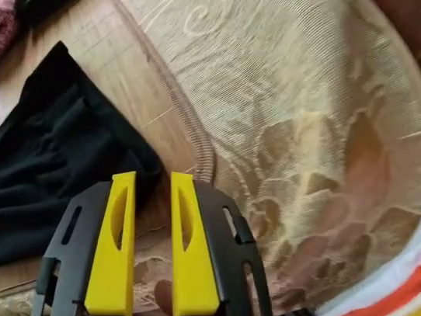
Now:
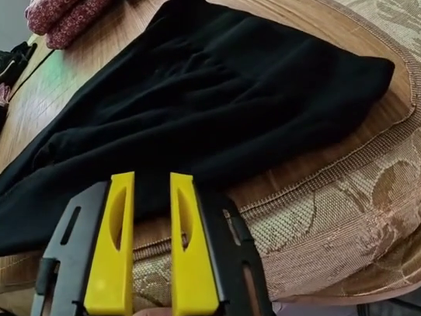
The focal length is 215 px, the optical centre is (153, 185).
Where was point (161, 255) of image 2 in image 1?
[27, 291]
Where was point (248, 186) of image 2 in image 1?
hidden
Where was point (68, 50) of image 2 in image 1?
out of view
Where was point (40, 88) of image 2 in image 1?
out of view
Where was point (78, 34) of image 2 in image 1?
out of view
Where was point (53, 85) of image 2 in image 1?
out of view
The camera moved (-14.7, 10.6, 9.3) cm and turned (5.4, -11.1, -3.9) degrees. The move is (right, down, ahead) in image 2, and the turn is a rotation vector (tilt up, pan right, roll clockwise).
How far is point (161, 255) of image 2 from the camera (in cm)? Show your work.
In image 1: (27, 291)
Lens distortion: too large to triangulate
Depth by eye ≈ 18.0 cm
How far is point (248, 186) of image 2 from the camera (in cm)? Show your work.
In image 1: hidden, so can't triangulate
Depth by eye ≈ 15.9 cm
